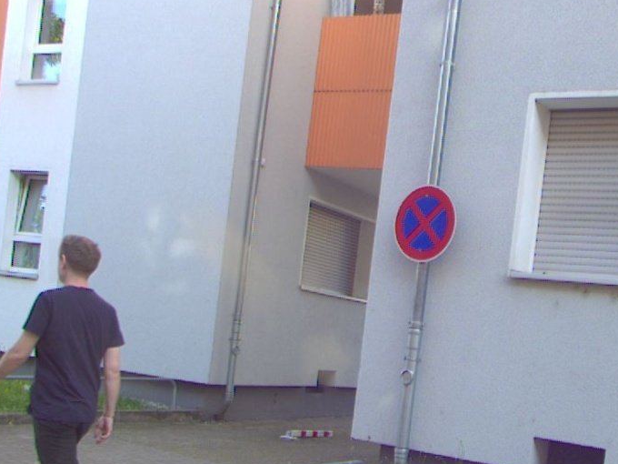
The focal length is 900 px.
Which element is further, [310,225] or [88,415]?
[310,225]

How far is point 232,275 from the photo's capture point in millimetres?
12310

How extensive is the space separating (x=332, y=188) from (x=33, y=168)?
442cm

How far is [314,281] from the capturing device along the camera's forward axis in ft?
47.9

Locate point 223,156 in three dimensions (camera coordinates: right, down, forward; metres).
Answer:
(-1.08, -0.93, 12.37)

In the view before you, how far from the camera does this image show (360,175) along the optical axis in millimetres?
13471

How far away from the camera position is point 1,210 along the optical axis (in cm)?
1456

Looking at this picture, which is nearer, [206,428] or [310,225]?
[206,428]

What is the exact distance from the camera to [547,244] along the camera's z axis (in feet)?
22.9

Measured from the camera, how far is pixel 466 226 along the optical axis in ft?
23.3

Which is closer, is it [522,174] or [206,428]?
[522,174]

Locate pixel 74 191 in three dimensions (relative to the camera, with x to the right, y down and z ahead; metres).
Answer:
(-3.30, -0.50, 13.75)

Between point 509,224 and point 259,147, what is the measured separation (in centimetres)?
610

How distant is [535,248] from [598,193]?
2.16ft

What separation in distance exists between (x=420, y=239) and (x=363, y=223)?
27.9ft

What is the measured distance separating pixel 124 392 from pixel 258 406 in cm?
851

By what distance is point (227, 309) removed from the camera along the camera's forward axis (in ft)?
40.2

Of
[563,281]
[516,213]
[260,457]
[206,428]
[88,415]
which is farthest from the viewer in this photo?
[206,428]

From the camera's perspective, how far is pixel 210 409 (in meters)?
12.3

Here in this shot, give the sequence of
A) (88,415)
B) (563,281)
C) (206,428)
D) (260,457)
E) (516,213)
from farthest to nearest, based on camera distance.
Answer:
(206,428) → (260,457) → (516,213) → (563,281) → (88,415)

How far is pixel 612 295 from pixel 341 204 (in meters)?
8.47

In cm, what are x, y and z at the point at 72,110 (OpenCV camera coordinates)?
(-336, -163, 1401)

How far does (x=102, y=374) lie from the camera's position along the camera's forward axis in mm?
4810
